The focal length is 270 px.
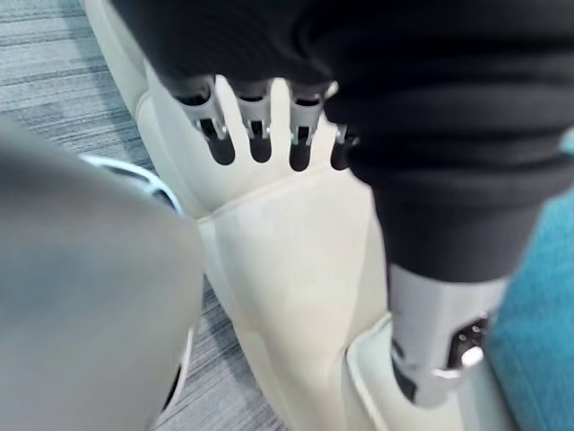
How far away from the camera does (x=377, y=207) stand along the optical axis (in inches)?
2.25

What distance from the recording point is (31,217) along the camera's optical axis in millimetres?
122

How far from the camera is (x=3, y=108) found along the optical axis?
0.483 metres

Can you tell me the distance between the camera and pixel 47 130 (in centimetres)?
51.0

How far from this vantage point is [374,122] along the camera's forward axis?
0.046 metres

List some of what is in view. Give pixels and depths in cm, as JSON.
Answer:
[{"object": "blue cushion", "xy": [537, 359], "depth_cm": 19.0}]

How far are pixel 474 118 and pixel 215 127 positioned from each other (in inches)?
4.44

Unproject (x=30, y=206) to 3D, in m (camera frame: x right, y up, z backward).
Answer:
(-0.119, 0.008, -0.122)

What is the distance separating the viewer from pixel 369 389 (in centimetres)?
26.4

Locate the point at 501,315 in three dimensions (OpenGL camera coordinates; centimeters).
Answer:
(16.3, -7.2, -21.4)

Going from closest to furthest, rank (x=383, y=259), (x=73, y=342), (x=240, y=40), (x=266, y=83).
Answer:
(x=240, y=40)
(x=266, y=83)
(x=73, y=342)
(x=383, y=259)

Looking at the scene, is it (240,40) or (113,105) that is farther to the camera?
(113,105)

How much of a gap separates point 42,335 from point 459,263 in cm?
15.9

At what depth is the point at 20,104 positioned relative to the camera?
0.495m

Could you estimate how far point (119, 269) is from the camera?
0.512 ft

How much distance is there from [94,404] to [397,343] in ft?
0.511

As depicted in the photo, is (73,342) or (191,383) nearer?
(73,342)
